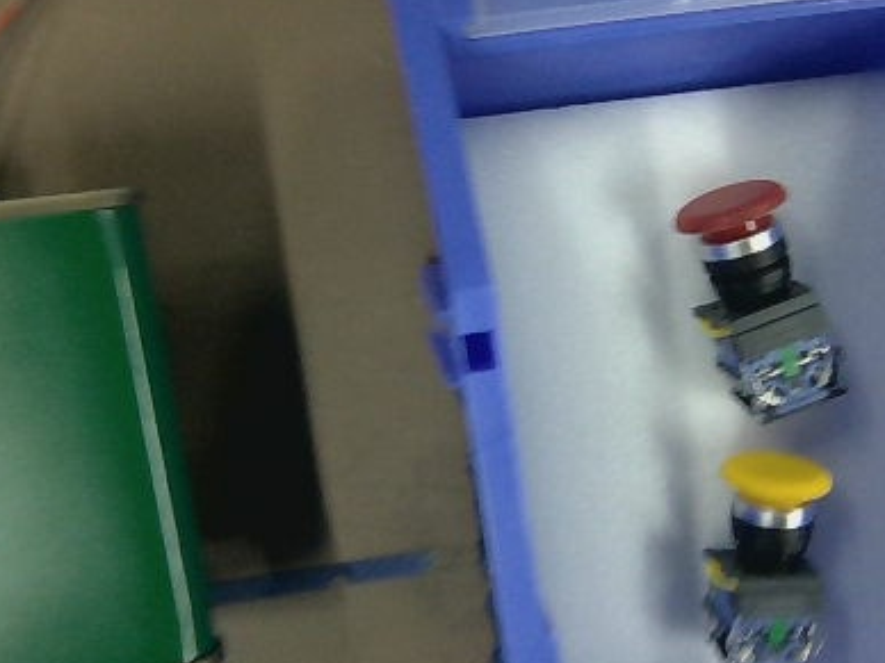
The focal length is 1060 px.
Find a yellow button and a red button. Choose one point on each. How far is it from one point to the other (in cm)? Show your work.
Yellow button: at (769, 479), depth ≈ 40.2 cm
Red button: at (728, 213), depth ≈ 38.0 cm
Gap across the image ≈ 10.1 cm
Depth gap = 40.2 - 38.0 = 2.2 cm
Straight-line distance = sqrt(gap across the image^2 + depth gap^2) = sqrt(10.1^2 + 2.2^2) = 10.3 cm
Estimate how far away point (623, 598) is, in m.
0.420
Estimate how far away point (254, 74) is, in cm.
40.4
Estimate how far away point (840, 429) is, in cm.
41.9
